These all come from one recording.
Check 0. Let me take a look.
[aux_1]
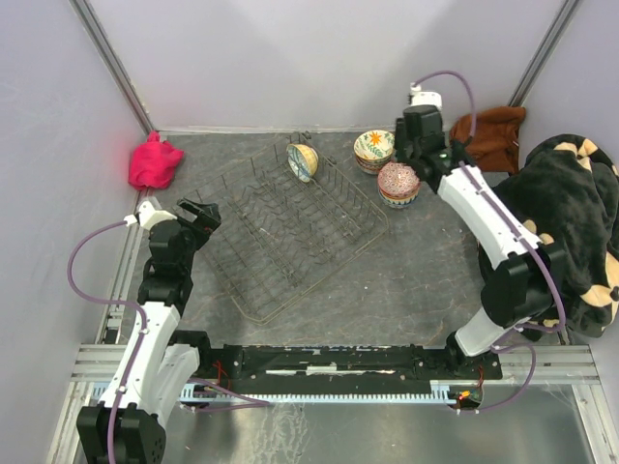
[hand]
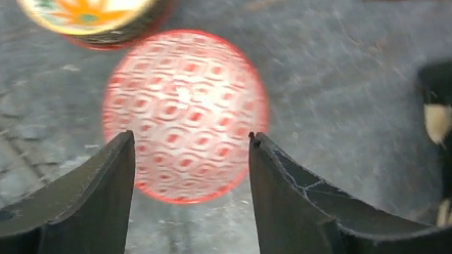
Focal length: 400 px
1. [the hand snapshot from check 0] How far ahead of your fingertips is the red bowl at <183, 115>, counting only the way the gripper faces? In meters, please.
0.089 m
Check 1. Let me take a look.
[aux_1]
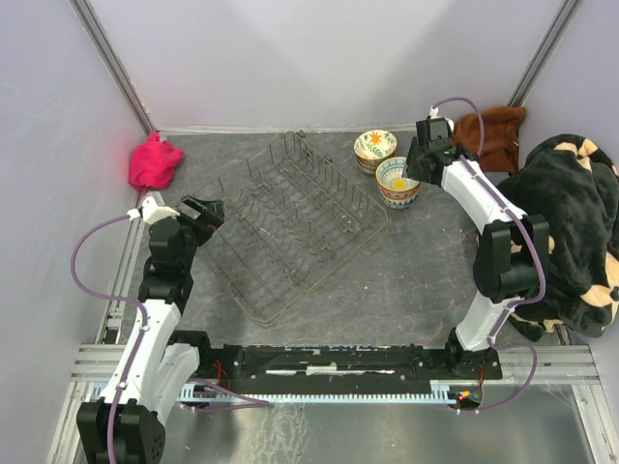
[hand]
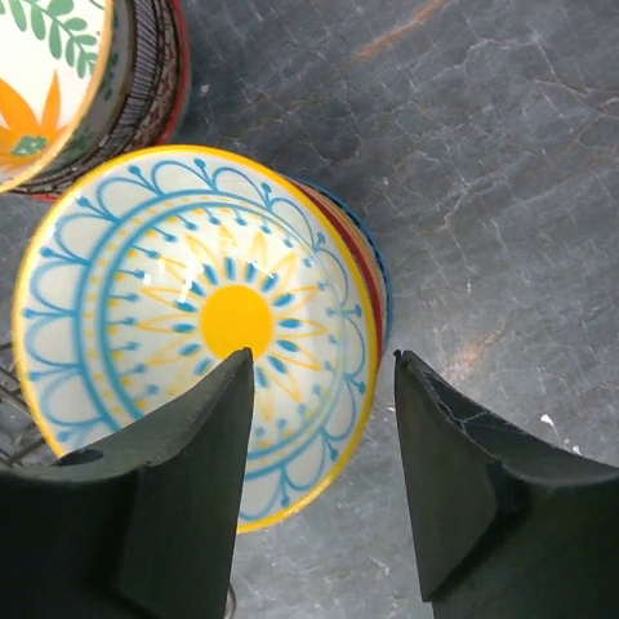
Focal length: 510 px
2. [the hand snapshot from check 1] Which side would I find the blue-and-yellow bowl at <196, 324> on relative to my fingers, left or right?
left
